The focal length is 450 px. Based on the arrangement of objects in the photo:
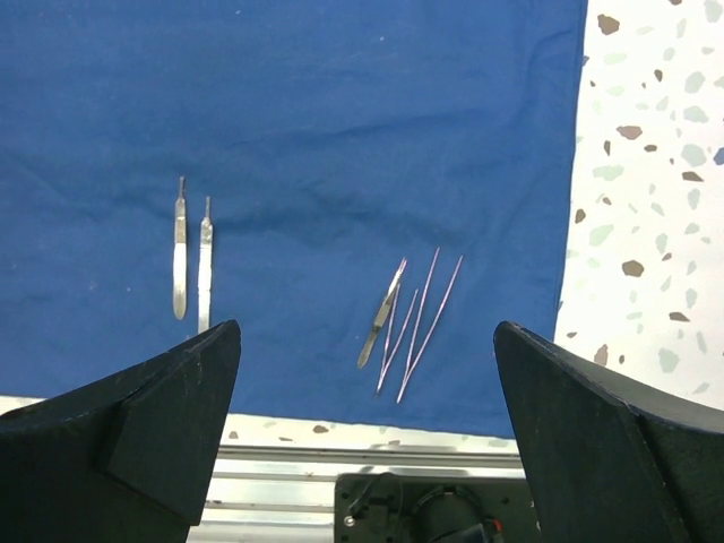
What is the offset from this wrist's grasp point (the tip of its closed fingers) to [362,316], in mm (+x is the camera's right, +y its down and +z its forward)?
(-6, 14, 229)

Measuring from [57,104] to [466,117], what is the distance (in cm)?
33.8

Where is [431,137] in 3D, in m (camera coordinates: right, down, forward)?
(0.049, -0.115, 0.362)

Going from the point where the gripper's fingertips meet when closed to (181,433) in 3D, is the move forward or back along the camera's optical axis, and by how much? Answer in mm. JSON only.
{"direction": "back", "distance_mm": 46}

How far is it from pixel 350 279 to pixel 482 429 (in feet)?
0.555

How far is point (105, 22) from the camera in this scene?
0.359m

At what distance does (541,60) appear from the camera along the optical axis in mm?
357

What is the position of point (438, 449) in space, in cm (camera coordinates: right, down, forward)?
(6.0, 15.3, 39.6)

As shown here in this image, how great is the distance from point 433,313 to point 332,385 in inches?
4.23

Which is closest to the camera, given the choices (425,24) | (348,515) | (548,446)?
(548,446)

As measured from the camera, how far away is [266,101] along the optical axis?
1.187 ft

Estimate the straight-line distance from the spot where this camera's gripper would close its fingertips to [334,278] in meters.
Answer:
0.229

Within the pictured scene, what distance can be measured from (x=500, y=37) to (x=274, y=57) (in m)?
0.184

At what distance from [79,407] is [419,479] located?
0.369 metres

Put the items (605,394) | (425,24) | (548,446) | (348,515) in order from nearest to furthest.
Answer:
1. (605,394)
2. (548,446)
3. (425,24)
4. (348,515)

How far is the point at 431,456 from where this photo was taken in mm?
397

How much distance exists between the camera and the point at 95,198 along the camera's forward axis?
0.371 m

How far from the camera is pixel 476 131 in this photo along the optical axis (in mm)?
362

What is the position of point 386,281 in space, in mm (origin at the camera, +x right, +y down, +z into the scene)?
(13, 2, 374)

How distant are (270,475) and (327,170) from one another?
275 mm

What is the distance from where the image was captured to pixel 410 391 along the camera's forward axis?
1.256ft

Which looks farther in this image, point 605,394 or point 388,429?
point 388,429

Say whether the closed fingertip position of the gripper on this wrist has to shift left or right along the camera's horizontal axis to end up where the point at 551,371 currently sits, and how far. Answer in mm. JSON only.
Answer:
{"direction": "right", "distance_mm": 43}

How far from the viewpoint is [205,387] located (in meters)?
0.118

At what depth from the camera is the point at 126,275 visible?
0.379m

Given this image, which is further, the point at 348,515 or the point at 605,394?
the point at 348,515

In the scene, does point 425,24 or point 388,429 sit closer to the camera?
point 425,24
